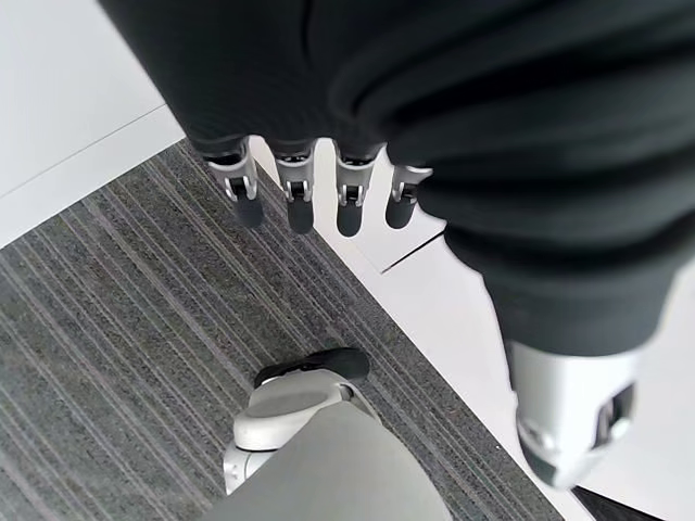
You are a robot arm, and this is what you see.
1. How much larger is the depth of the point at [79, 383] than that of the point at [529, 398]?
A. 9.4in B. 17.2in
B
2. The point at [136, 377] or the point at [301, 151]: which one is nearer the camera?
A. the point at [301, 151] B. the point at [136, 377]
A
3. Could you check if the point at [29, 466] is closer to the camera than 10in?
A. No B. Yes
A
